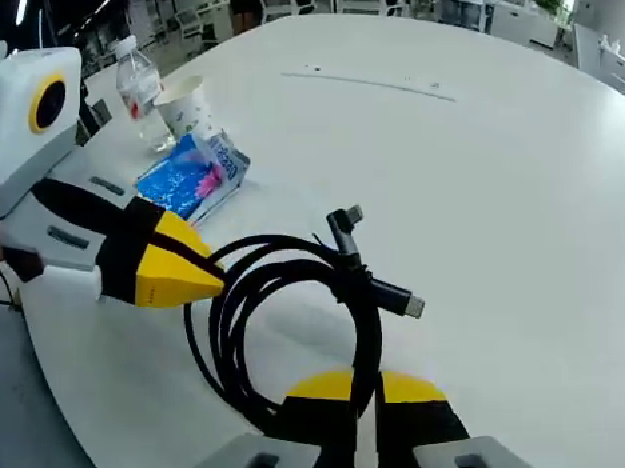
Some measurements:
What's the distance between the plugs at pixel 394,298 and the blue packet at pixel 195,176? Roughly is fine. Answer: Estimated: 24 cm.
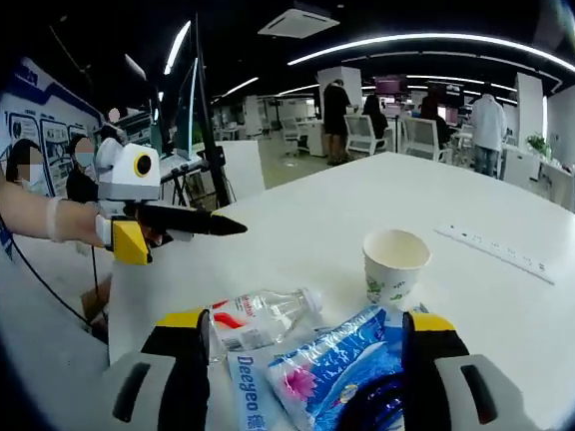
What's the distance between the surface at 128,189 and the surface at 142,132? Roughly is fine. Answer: Estimated: 487 cm.
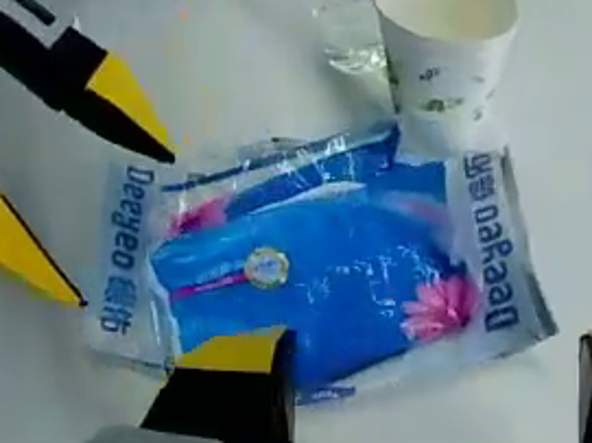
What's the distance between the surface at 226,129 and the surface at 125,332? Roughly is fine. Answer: Estimated: 13 cm.
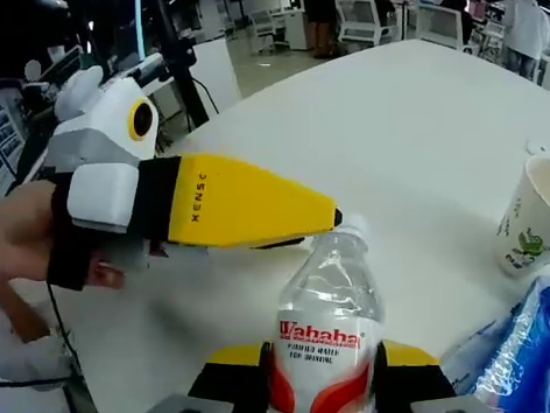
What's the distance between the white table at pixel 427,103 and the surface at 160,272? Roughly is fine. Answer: Estimated: 42 cm.
